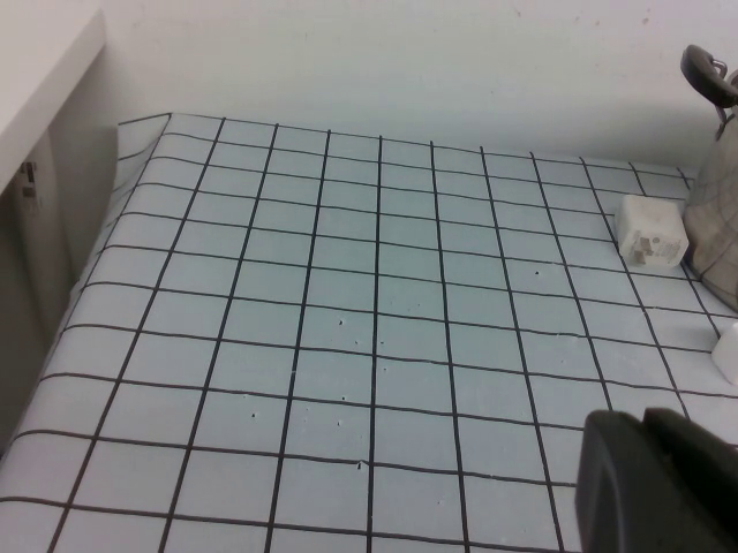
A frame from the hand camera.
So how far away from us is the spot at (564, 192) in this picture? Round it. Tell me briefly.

The spot at (564, 192) sits about 64 centimetres away.

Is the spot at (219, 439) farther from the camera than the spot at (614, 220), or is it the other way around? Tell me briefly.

The spot at (614, 220) is the farther one.

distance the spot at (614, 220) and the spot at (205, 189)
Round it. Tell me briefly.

Best guess: 35 centimetres.

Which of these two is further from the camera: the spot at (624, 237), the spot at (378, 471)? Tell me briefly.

The spot at (624, 237) is further.

